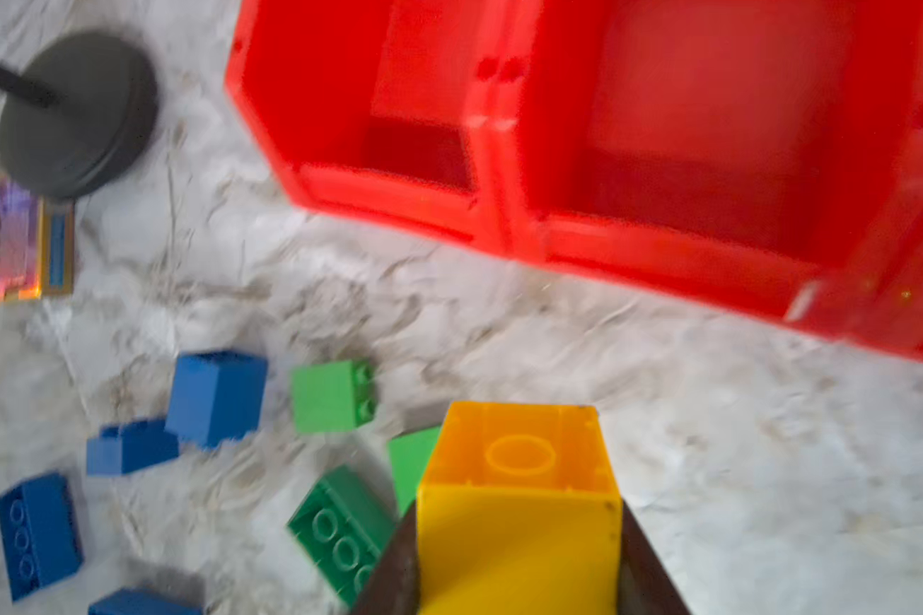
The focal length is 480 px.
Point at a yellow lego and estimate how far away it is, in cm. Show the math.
Location: (520, 502)
Opposite edges: (417, 541), (620, 541)
Size in pixels = 620 - 417 = 203 px
Real size ≈ 3.2 cm
Distance = focal length * real size / size in pixels = 480 * 3.2 / 203 = 7.6 cm
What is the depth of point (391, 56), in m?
0.261
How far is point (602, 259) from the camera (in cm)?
18.1
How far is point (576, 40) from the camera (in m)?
0.185
